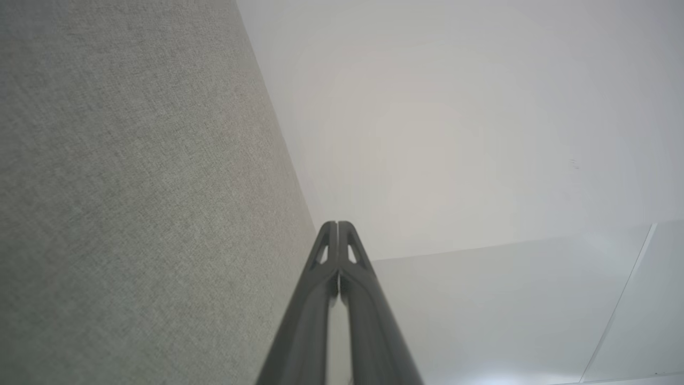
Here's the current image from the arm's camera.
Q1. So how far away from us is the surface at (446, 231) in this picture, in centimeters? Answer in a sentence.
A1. Measured from the camera, the surface at (446, 231) is 73.0 centimetres away.

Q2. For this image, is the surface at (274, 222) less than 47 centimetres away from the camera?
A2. yep

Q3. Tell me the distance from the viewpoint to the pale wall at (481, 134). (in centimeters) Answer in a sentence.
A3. The picture puts the pale wall at (481, 134) at a depth of 57.5 centimetres.

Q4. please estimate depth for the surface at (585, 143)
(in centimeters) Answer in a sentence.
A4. The picture puts the surface at (585, 143) at a depth of 54.0 centimetres.

